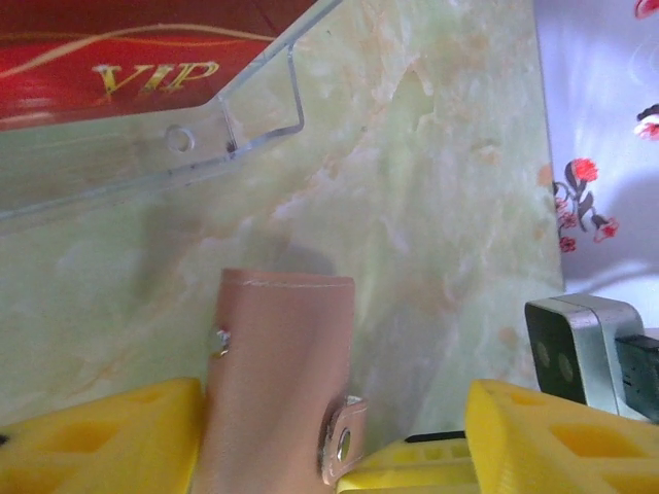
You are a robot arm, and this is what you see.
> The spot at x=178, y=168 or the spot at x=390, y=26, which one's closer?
That's the spot at x=178, y=168.
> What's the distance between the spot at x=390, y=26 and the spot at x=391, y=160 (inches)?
About 2.7 in.
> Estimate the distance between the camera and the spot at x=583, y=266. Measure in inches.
Around 19.8 in.
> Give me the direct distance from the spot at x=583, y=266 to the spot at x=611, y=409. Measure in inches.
~17.4 in
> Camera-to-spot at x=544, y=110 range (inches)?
The spot at x=544, y=110 sits about 16.7 in away.
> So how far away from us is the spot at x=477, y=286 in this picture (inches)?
I'd say 10.7 in.
